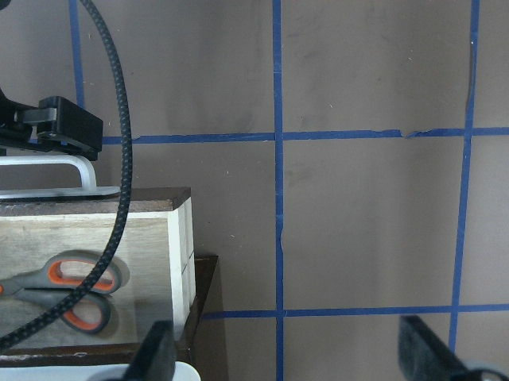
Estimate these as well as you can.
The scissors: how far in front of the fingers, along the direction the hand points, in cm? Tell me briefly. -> 15.9 cm ahead.
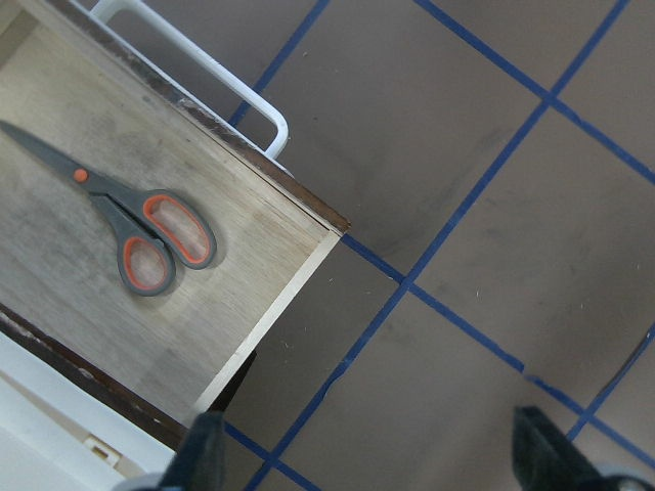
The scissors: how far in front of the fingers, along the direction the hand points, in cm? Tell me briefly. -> 21.4 cm ahead.
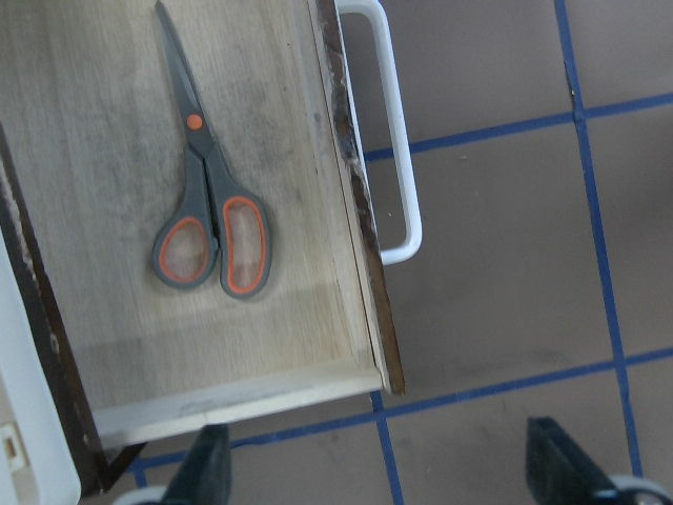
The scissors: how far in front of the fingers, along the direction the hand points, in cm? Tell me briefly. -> 16.5 cm ahead.
